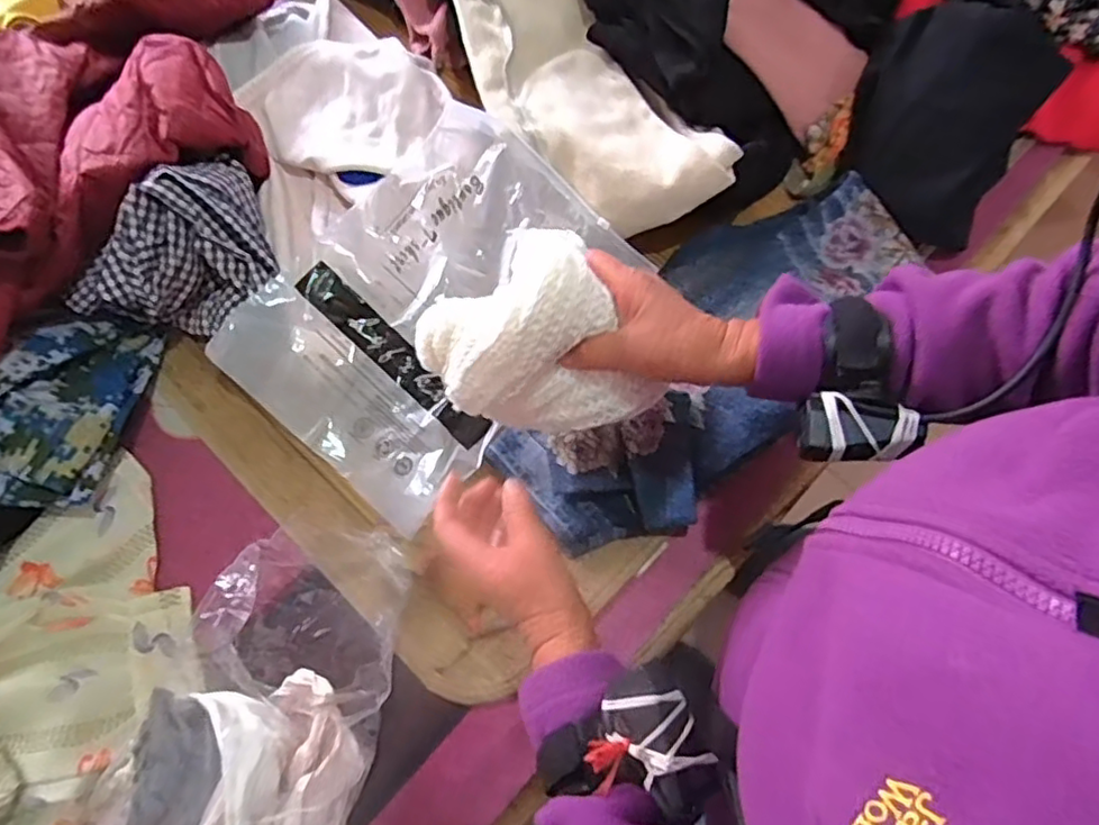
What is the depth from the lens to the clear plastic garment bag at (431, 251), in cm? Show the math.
Edges: (551, 167), (300, 441)
Physical size across the line of sight ~ 36.2 cm
Size in the image = sqrt((551 - 300)**2 + (441 - 167)**2) = 372 px
Focal length ~ 680 px
Depth = focal length * physical size / size in the image = 680 * 36.2 / 372 = 66.2 cm
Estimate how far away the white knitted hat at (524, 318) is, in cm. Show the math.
Edges: (516, 231), (624, 420)
Physical size across the line of sight ~ 14.4 cm
Size in the image = sqrt((624 - 516)**2 + (420 - 231)**2) = 218 px
Depth = focal length * physical size / size in the image = 680 * 14.4 / 218 = 44.9 cm
